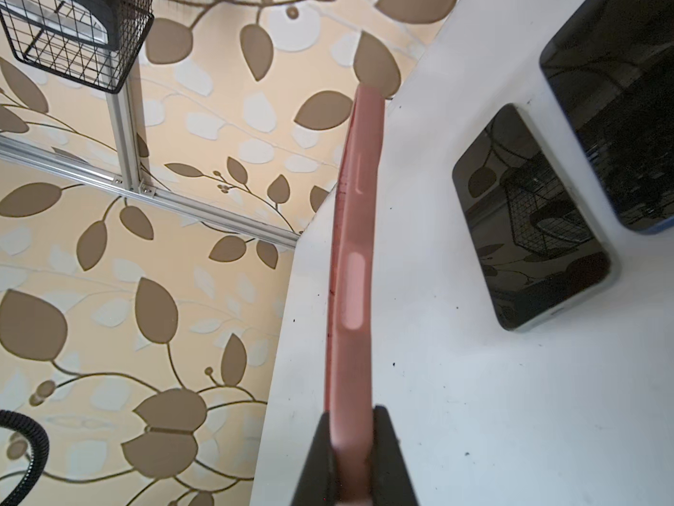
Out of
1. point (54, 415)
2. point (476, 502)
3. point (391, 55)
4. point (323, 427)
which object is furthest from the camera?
point (54, 415)

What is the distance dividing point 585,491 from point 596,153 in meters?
0.15

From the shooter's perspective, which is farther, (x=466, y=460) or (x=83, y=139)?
(x=83, y=139)

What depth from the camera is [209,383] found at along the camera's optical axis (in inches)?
29.58

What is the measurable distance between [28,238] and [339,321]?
35.77 inches

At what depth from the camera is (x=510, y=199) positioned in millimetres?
208

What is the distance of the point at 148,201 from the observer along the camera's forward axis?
2.742 feet

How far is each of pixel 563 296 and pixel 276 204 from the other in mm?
733

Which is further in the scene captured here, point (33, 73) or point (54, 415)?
point (54, 415)

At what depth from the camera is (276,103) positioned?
571 mm

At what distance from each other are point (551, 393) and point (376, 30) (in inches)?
18.28

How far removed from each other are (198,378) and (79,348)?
234 mm

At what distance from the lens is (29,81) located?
608mm

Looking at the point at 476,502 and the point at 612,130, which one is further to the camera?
the point at 476,502

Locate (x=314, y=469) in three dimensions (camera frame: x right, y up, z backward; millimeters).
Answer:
(-5, -44, -71)

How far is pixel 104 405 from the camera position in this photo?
2.189 feet

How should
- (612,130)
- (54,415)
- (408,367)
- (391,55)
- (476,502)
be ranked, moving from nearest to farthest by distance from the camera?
(612,130) → (476,502) → (408,367) → (391,55) → (54,415)

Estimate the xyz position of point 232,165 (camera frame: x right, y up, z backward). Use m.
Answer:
(-0.231, 0.184, -0.728)

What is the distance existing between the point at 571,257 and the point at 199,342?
78.1cm

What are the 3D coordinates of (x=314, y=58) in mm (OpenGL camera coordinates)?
(-34, 282, -492)

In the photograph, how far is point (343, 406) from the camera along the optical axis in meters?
0.08

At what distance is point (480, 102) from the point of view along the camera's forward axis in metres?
0.28

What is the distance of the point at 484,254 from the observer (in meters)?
0.22
